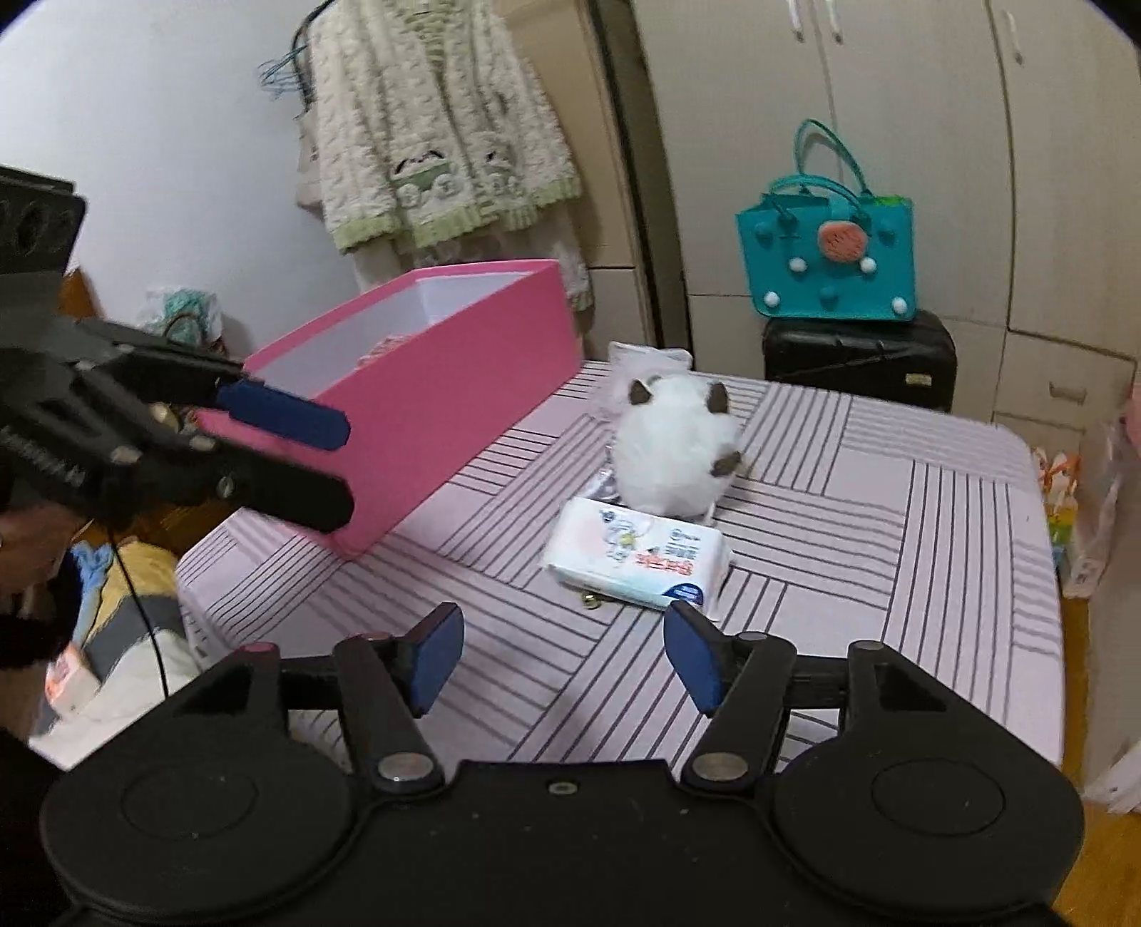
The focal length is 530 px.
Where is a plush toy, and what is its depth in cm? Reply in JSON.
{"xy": [675, 455], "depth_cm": 26.8}
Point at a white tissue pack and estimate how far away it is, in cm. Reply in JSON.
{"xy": [627, 555], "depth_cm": 24.8}
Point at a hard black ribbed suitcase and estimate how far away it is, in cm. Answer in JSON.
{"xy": [897, 361], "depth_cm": 71.2}
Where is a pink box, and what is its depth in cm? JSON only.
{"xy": [493, 342], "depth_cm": 38.6}
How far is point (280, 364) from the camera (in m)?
0.437
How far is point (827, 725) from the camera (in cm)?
18.0
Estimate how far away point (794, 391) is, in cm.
39.2
